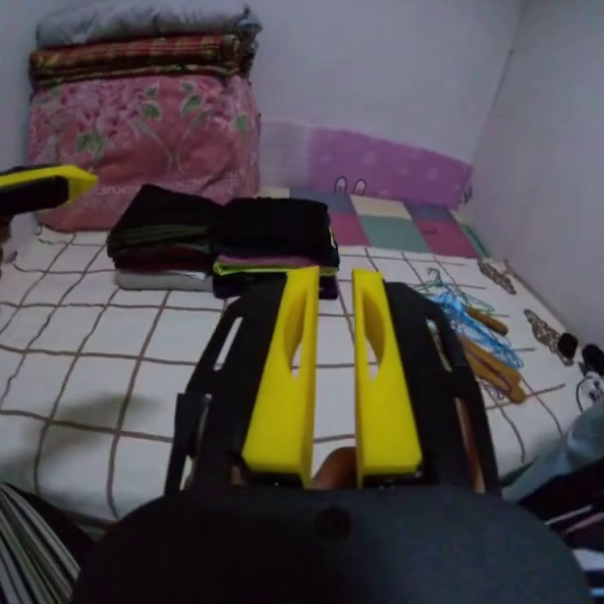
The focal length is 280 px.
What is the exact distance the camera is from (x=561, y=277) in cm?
135.1

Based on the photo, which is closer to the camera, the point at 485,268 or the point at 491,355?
the point at 491,355

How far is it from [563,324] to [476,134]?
2025 mm

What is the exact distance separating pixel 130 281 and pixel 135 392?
64.8cm

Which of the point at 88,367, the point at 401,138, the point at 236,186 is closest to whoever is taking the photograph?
the point at 88,367

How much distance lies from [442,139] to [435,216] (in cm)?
79.3

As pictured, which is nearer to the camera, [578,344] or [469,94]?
[578,344]

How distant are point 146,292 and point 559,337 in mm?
2260

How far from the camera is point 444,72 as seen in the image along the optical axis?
188.8 cm

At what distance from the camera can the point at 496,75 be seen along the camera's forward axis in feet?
5.84

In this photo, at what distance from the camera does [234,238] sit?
3.796 ft

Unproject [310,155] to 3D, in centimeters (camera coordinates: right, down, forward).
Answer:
(4.7, -134.7, 241.7)

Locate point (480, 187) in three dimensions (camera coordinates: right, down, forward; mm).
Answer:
(1669, -1113, 2228)

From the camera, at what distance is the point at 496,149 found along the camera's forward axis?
6.432 ft

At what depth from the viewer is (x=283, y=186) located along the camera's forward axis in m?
2.57

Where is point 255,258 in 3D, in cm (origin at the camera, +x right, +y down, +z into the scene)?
(-20.2, -18.5, 119.5)

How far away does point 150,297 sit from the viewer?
1.16 m

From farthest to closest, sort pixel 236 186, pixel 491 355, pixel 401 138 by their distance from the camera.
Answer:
1. pixel 401 138
2. pixel 236 186
3. pixel 491 355

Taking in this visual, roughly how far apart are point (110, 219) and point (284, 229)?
4.072 ft

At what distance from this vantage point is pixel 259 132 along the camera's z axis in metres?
2.28

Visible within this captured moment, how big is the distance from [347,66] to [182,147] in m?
1.68

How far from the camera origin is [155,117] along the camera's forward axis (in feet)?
4.41
